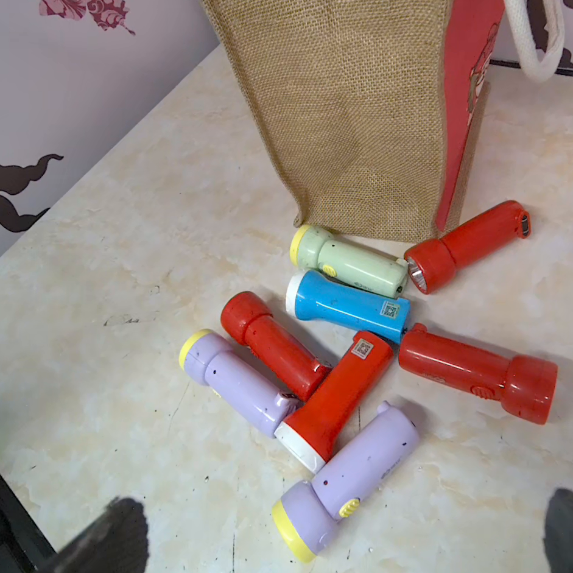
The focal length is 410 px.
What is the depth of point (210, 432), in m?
0.389
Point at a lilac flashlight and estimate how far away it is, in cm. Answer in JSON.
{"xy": [317, 504], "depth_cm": 30.0}
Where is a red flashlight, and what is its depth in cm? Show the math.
Pixel: (520, 380)
Edges: (400, 349), (554, 396)
Apparent size = √((554 - 400)² + (396 - 349)²) = 161 px
Physical size ≈ 12.1 cm
Distance = focal length × physical size / apparent size = 410 × 12.1 / 161 = 30.8 cm
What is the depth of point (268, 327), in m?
0.392
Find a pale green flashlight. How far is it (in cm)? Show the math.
Pixel: (362, 268)
Edges: (292, 241), (405, 282)
Apparent size = √((405 - 292)² + (282 - 241)²) = 120 px
Physical size ≈ 12.3 cm
Distance = focal length × physical size / apparent size = 410 × 12.3 / 120 = 42.0 cm
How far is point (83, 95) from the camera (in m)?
0.675
